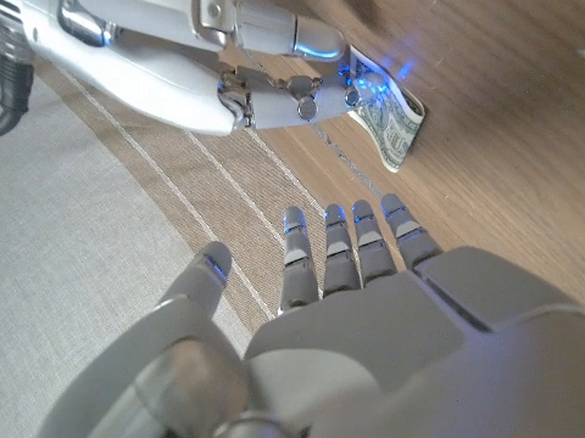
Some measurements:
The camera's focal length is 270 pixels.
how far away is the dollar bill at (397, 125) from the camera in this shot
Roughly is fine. approx. 20 cm
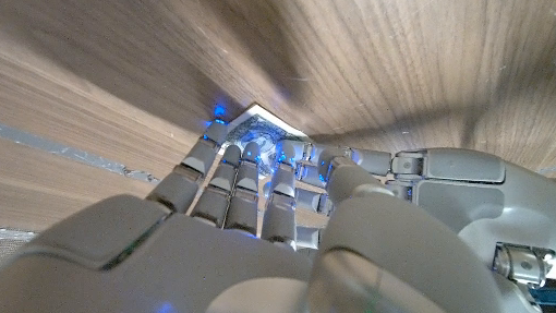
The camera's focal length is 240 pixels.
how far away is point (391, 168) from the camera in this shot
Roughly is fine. approx. 19 cm
